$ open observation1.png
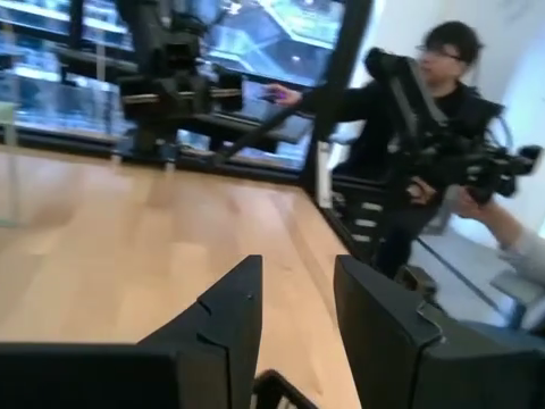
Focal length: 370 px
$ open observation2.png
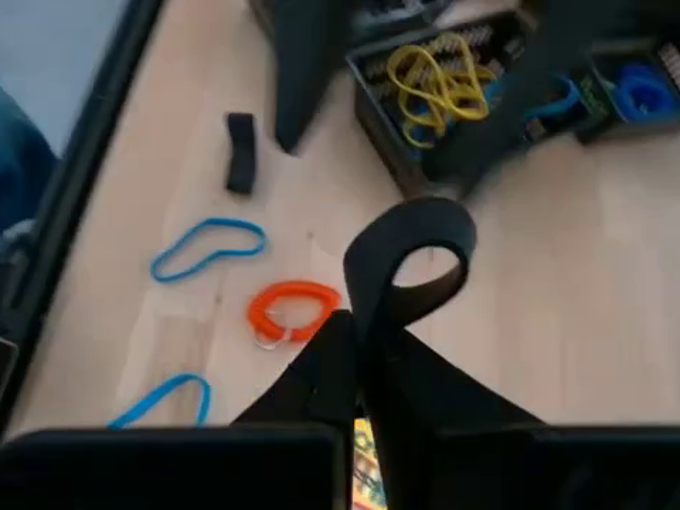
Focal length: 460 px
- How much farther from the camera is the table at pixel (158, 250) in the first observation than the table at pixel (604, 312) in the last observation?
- 13.3 centimetres
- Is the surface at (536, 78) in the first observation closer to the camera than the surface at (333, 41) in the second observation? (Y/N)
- N
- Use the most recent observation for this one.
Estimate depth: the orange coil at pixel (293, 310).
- around 29.5 centimetres
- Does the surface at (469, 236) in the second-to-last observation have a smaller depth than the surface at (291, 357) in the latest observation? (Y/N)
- N
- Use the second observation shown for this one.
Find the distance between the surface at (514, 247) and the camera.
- around 35.1 centimetres
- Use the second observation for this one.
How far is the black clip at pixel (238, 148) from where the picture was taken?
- around 31.6 centimetres
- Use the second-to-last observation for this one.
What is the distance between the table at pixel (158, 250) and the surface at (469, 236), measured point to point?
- around 329.6 centimetres
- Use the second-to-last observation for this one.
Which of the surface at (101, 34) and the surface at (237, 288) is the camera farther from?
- the surface at (101, 34)
